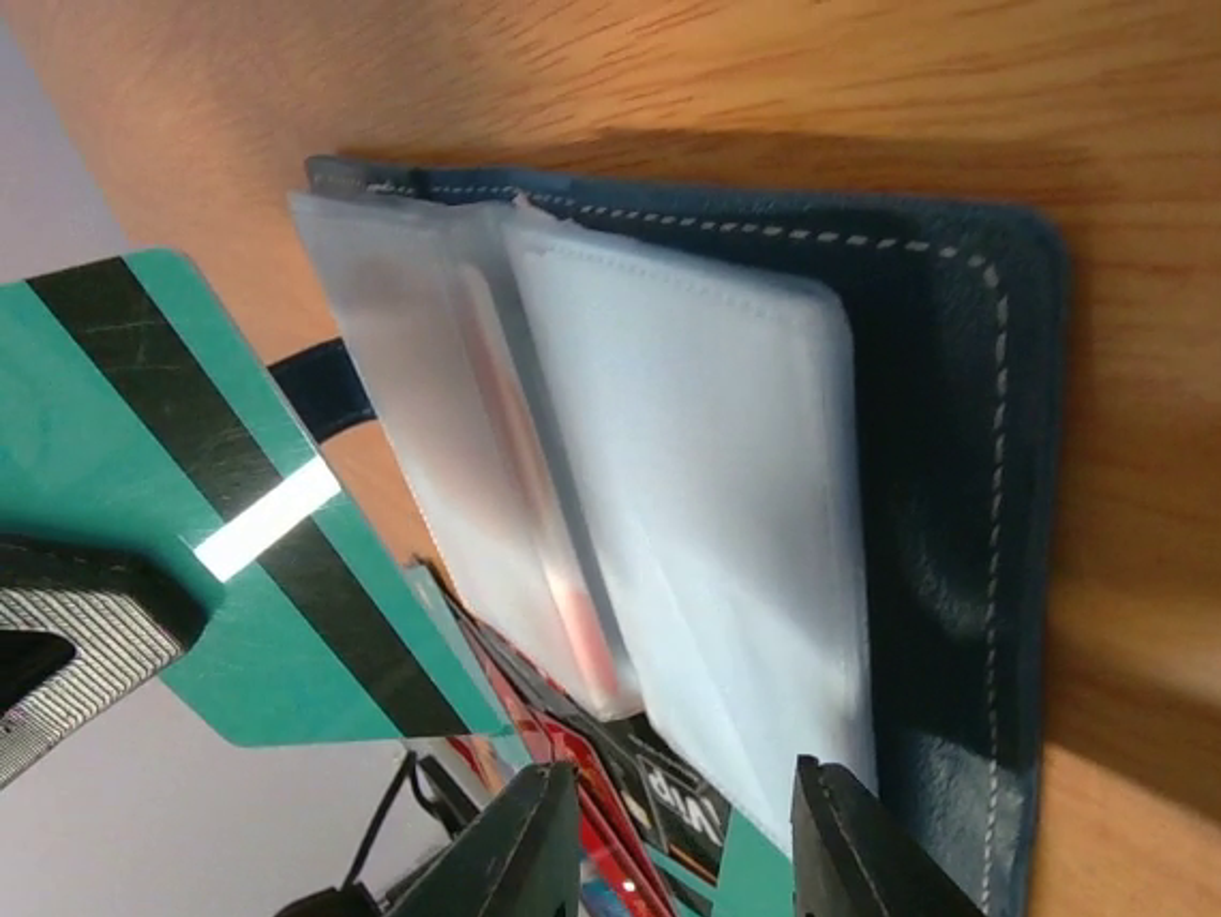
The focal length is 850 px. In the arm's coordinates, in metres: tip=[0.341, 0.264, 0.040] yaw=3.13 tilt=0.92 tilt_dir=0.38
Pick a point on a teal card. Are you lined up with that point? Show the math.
Teal card: at (97, 451)
Going straight down, the gripper lands at: (806, 712)
Offset right in the picture ≈ -0.072 m
Offset up in the picture ≈ 0.025 m
Picture right, in the arm's axes = (cos(yaw), sin(yaw)) = (cos(3.13), sin(3.13)) = (-1.000, 0.012)
Picture up, in the arm's axes = (-sin(yaw), cos(yaw)) = (-0.012, -1.000)
Move = offset right × picture right + offset up × picture up = -0.072 × (-1.000, 0.012) + 0.025 × (-0.012, -1.000) = (0.072, -0.026) m
Target = tip + move = (0.341, 0.264) + (0.072, -0.026) = (0.413, 0.238) m
Length of the move = √(0.072² + (-0.026)²) = 0.077 m
Lined up (within 0.02 m)? 0.077 ≥ 0.02, so no
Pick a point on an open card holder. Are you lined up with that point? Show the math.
Open card holder: at (943, 493)
Going straight down, the gripper lands at: (806, 712)
Offset right in the picture ≈ 0.007 m
Offset up in the picture ≈ 0.038 m
Picture right, in the arm's axes = (cos(yaw), sin(yaw)) = (cos(3.13), sin(3.13)) = (-1.000, 0.012)
Picture up, in the arm's axes = (-sin(yaw), cos(yaw)) = (-0.012, -1.000)
Move = offset right × picture right + offset up × picture up = 0.007 × (-1.000, 0.012) + 0.038 × (-0.012, -1.000) = (-0.007, -0.038) m
Target = tip + move = (0.341, 0.264) + (-0.007, -0.038) = (0.334, 0.226) m
Length of the move = √((-0.007)² + (-0.038)²) = 0.039 m
Lined up (within 0.02 m)? 0.039 ≥ 0.02, so no
